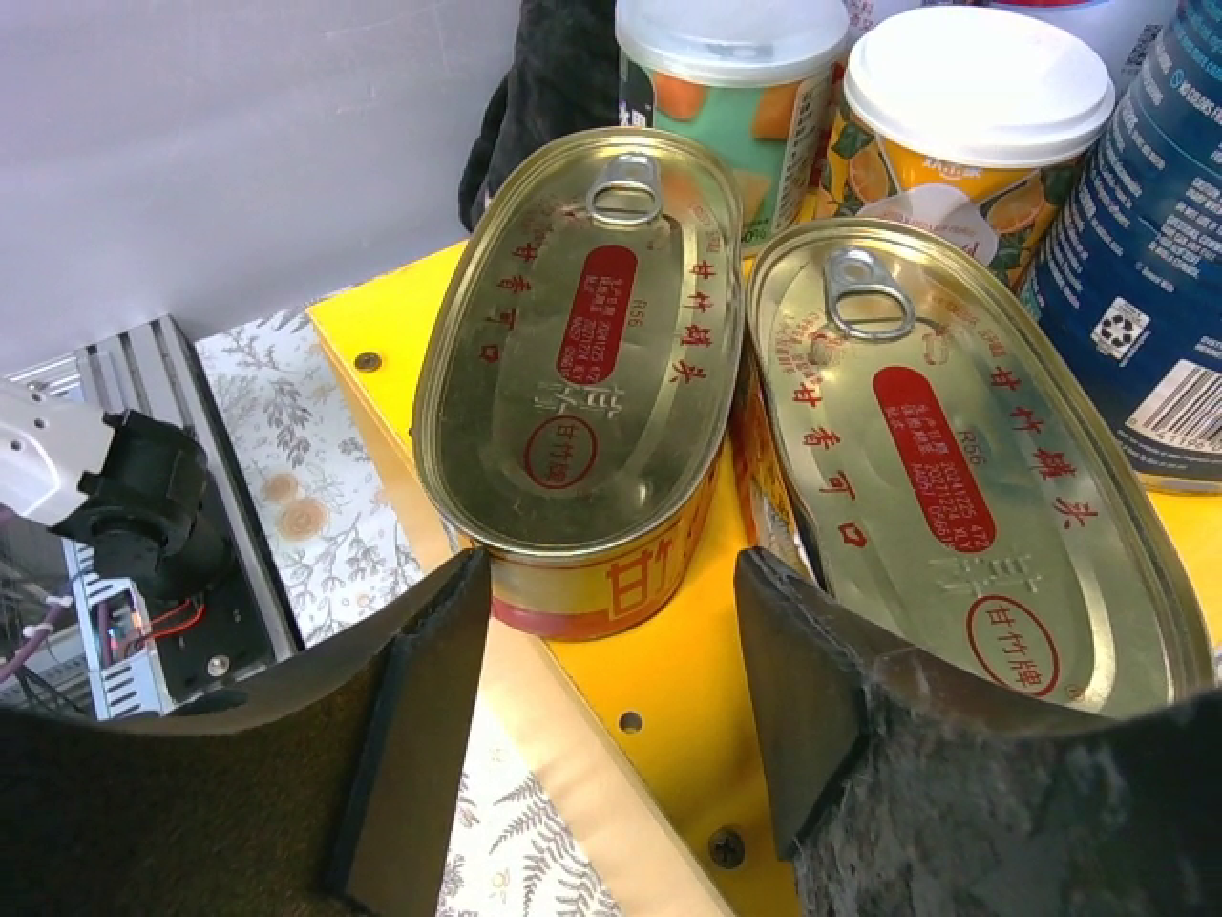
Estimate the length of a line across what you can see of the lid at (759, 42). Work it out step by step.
Actual size ≈ 6.3 cm
Edge pixels: (619, 42), (842, 42)
Apparent size = 842 − 619 = 223 px
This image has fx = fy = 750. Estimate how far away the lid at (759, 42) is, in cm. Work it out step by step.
Distance = focal length × actual size / apparent size = 750 × 6.3 / 223 = 21.2 cm
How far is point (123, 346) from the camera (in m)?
0.712
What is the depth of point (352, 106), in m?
0.688
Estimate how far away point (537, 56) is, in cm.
57.8
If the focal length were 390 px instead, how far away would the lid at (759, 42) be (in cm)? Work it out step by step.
Distance = focal length × actual size / apparent size = 390 × 6.3 / 223 = 11.0 cm
